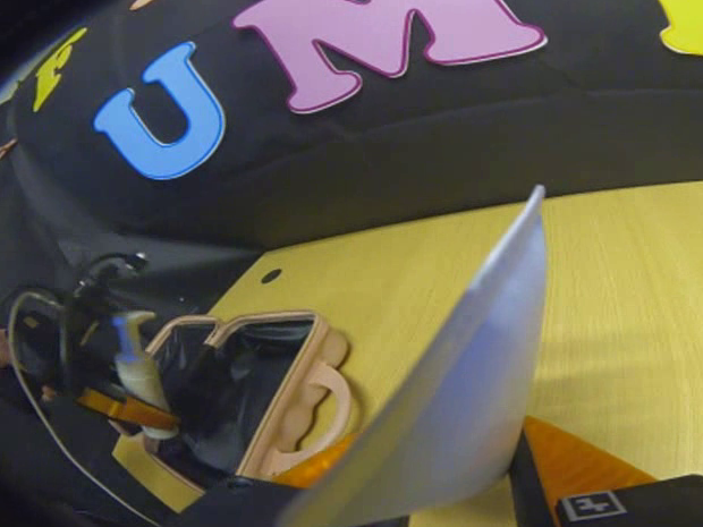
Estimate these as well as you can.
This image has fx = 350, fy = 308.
Depth-wise, which is further back, pixel (435, 520) or pixel (654, 109)? Use a full sentence.
Between pixel (435, 520) and pixel (654, 109), the more distant from the lens is pixel (654, 109).
what depth is pixel (555, 326) at
(Unit: mm) Tell me briefly.
Pixel (555, 326) sits 269 mm from the camera.
Could you work out the distance between pixel (654, 109) and pixel (668, 201), in mm? Use a full sentence.
In the real scene, pixel (654, 109) and pixel (668, 201) are separated by 165 mm, point to point.
Need to know the nearer one: pixel (556, 453) or pixel (449, 154). Use a full sentence.
Comparing pixel (556, 453) and pixel (449, 154), the smaller distance from the camera belongs to pixel (556, 453).
Give the depth of pixel (668, 201) relative to the camera. (Unit: mm) Tell me briefly.
The distance from the camera to pixel (668, 201) is 318 mm.
Estimate, in the real 3D scene, the distance from pixel (556, 453) to pixel (449, 154). (Unit: mm) Use a full sentence.
Taking depth into account, pixel (556, 453) and pixel (449, 154) are 485 mm apart.
Give the depth of pixel (447, 91) relative to the camera. (Unit: mm) Use a full sentence.
In this image, the depth of pixel (447, 91) is roughly 404 mm.
